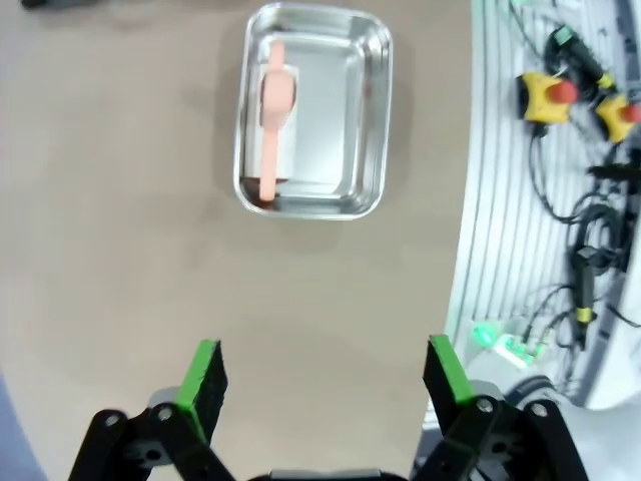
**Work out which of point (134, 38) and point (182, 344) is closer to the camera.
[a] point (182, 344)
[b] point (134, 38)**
[b]

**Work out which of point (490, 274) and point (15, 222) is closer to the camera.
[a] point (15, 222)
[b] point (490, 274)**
[a]

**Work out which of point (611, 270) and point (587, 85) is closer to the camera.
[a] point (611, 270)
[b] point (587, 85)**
[b]

